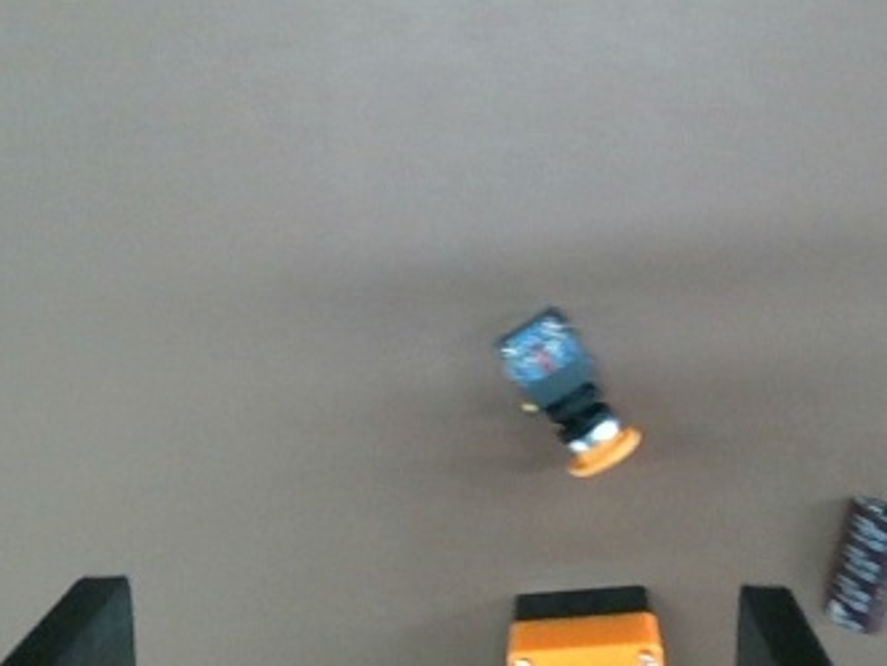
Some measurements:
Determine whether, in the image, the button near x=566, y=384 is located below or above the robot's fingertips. In the image, the button near x=566, y=384 is above the robot's fingertips.
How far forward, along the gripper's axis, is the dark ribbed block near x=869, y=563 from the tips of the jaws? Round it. 34 cm along the approach axis.
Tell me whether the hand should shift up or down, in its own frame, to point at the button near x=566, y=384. To aim directly at the button near x=566, y=384, the end effector must shift, in its own frame, down.
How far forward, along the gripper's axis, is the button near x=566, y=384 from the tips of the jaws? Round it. 34 cm along the approach axis.
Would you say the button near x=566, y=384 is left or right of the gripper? Right for the button near x=566, y=384.
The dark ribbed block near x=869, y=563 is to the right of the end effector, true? yep
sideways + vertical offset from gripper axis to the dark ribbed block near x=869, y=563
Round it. Move the gripper 19 cm to the right and 14 cm down.
